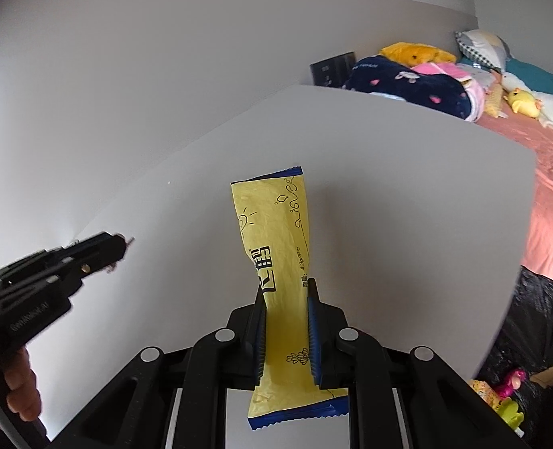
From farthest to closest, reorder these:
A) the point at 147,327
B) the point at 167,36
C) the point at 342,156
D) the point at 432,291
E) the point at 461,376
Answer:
the point at 167,36
the point at 342,156
the point at 147,327
the point at 432,291
the point at 461,376

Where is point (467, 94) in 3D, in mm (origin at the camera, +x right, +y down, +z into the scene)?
(422, -295, 366)

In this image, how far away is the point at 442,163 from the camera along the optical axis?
0.218 metres

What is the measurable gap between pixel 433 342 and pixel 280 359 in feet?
0.339

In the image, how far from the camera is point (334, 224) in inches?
8.10

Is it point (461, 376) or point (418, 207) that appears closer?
point (461, 376)

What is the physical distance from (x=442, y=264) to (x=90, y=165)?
485 millimetres

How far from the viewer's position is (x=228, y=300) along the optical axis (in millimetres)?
184

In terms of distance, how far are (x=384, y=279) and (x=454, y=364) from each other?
81 mm

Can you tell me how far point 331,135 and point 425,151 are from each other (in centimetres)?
12.5

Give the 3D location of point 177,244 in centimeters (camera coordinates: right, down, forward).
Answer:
(-10.4, 2.1, 24.3)

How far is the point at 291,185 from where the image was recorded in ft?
0.479

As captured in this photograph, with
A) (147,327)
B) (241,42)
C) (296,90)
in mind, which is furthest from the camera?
(296,90)

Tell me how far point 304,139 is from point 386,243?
19.2 centimetres

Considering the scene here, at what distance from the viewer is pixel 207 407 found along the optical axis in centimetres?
4.6

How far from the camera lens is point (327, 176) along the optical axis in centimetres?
24.9

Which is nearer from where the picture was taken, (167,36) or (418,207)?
(418,207)

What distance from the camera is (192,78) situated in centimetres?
36.2

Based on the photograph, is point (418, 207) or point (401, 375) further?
point (418, 207)

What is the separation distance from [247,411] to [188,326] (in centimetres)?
8.2

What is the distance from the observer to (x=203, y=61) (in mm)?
356

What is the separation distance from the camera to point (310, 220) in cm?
21.6

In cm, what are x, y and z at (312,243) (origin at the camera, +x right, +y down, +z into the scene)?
(2.9, 1.6, 19.8)
